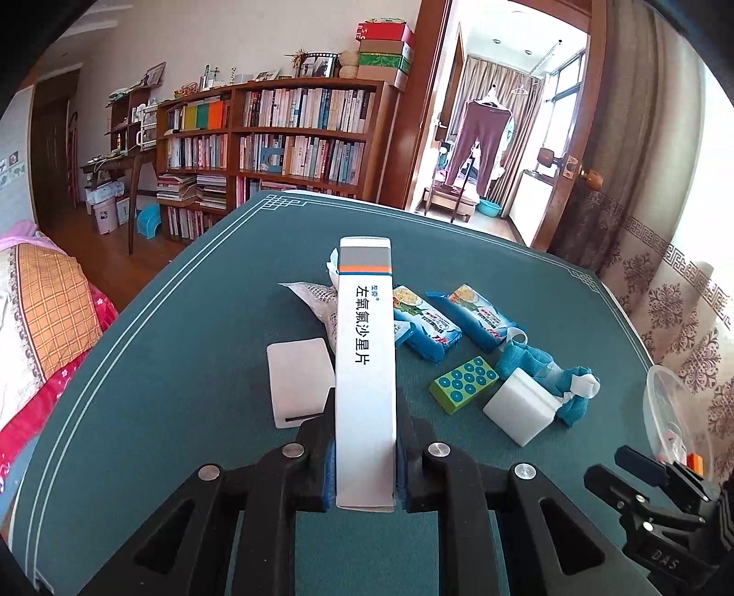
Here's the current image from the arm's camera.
Any idea how wide the tall white medicine box at (365, 367) is? Answer in cm. Answer in a sentence.
The width of the tall white medicine box at (365, 367) is 2.1 cm.

the depth at the green table mat at (161, 367)? Answer in cm. Answer in a sentence.
The green table mat at (161, 367) is at a depth of 19.2 cm.

How far does the green table mat at (161, 367) sit from the tall white medicine box at (365, 367)? Answer in cm. Answer in a sentence.
Measured point to point, the tall white medicine box at (365, 367) and the green table mat at (161, 367) are 20.1 cm apart.

